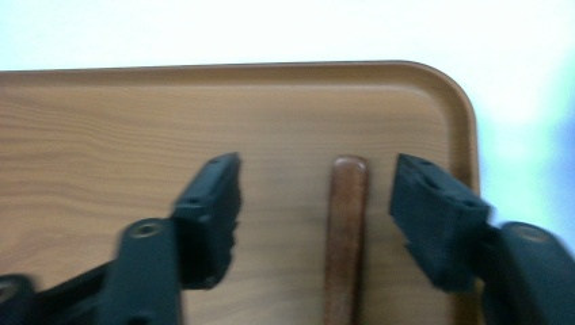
which of the point at <346, 237> and the surface at <37, 163> does the camera see from farther away
Reply in plain English.
The surface at <37, 163> sits farther back.
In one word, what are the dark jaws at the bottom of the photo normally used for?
Gripping
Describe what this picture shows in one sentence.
Two dark gripper fingers are positioned on either side of a reddish-brown, rod-like object with a rounded end, over a brown wood-grain surface with a raised rim and a rounded corner.
